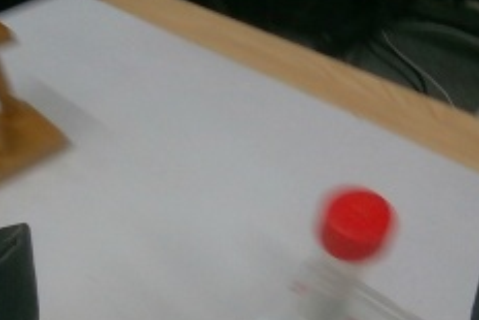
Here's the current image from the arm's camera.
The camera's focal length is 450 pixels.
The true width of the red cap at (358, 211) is 1.7 cm.
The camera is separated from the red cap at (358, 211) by 12.7 cm.
